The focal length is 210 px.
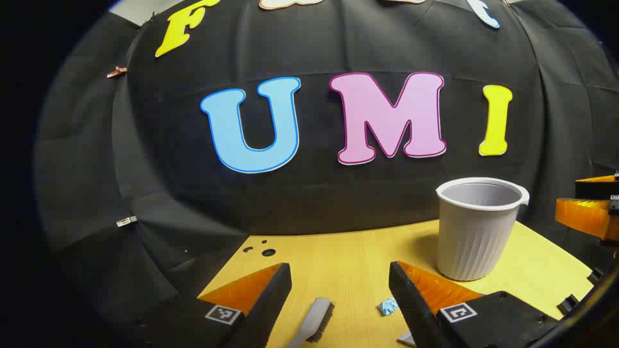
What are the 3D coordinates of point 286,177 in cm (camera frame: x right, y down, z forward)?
(-7.5, 1.4, 65.7)

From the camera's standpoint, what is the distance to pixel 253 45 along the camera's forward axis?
51.2cm

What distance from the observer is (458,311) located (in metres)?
0.05

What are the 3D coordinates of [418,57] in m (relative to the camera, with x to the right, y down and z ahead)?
(0.332, -0.429, 0.486)

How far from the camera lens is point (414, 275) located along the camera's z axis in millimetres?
110

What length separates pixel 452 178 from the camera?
61.3cm

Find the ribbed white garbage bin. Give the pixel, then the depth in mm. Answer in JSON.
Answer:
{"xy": [478, 230], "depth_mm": 301}

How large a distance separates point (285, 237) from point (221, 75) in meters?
0.71

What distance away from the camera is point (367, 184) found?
64.8 cm

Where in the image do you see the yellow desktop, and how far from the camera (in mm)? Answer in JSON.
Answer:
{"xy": [351, 259], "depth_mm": 591}

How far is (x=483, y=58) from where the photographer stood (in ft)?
1.36

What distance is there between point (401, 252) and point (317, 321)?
1.255 ft

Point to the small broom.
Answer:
(306, 329)

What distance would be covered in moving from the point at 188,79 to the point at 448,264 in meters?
1.01

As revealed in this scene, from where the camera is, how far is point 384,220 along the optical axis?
0.70 meters

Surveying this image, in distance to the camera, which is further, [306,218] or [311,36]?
[306,218]

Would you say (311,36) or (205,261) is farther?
(205,261)

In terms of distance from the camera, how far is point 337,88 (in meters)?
0.55
